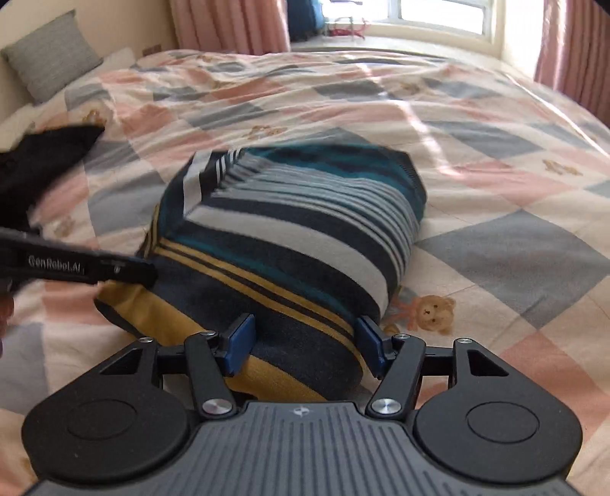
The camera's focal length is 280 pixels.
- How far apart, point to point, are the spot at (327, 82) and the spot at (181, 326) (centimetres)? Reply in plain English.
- The spot at (327, 82) and the spot at (181, 326) sit about 60.4 centimetres from each other.
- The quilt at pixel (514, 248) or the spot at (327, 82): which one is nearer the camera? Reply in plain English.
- When the quilt at pixel (514, 248) and the spot at (327, 82) are compared by distance to the camera, the closer is the quilt at pixel (514, 248).
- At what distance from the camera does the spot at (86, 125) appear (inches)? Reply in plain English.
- Relative to the camera, the spot at (86, 125) sits at a depth of 18.1 inches.
